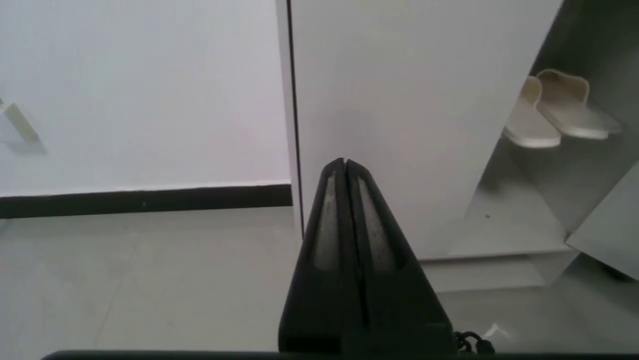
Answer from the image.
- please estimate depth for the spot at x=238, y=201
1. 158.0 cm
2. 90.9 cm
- 2. 90.9 cm
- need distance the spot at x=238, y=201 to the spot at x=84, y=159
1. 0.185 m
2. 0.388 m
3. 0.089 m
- 2. 0.388 m
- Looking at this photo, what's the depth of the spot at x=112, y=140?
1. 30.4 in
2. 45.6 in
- 1. 30.4 in
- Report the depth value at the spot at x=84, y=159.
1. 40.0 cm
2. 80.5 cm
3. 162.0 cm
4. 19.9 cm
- 2. 80.5 cm
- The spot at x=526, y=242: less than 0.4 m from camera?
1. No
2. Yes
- 1. No
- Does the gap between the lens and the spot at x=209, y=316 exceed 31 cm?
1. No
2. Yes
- 2. Yes
